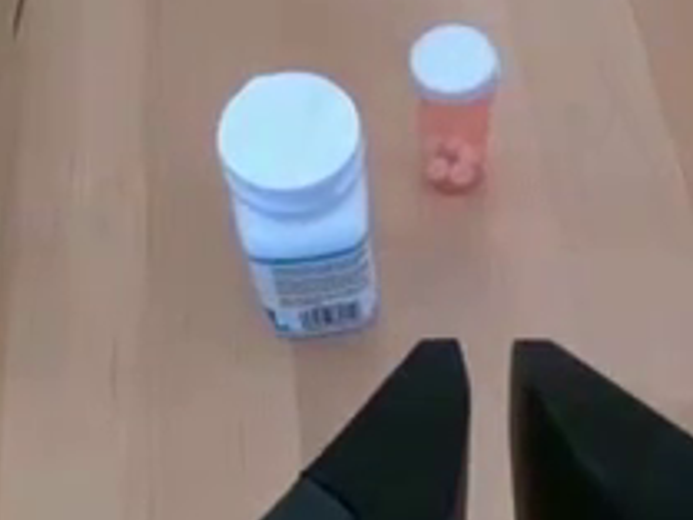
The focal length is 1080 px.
> Which is farther away in this picture, point (111, 154) or point (442, 94)? Reply in plain English.
That's point (111, 154).
> Depth to the white cap @ (455, 57), please. [inches] Reply in plain English.
The depth is 12.8 inches.
> Please report the distance between the lens and the printed label @ (316, 283). [inches] Reply in plain English.
12.4 inches, roughly.
